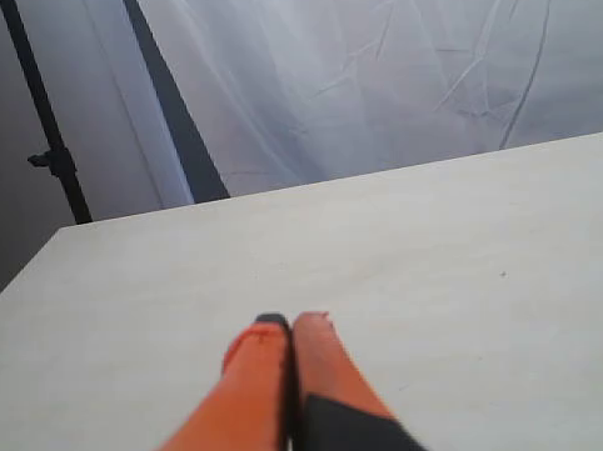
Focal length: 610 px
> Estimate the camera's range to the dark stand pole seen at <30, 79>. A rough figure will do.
82 centimetres
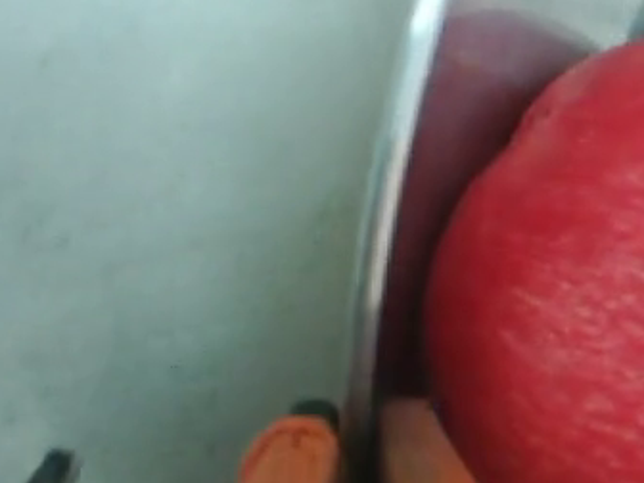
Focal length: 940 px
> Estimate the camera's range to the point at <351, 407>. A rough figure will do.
11 centimetres
